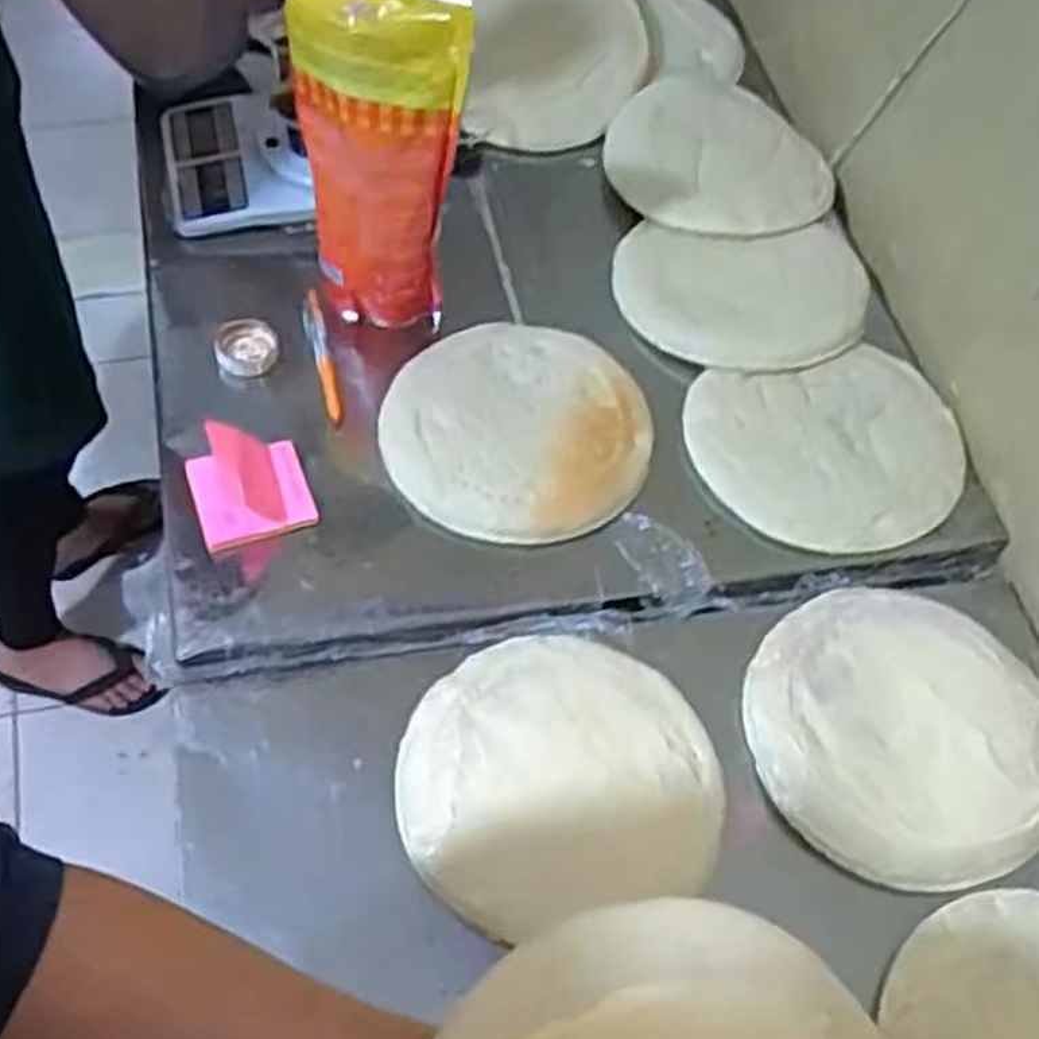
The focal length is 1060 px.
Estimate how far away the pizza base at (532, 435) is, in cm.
78.0
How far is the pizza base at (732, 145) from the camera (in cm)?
91.7
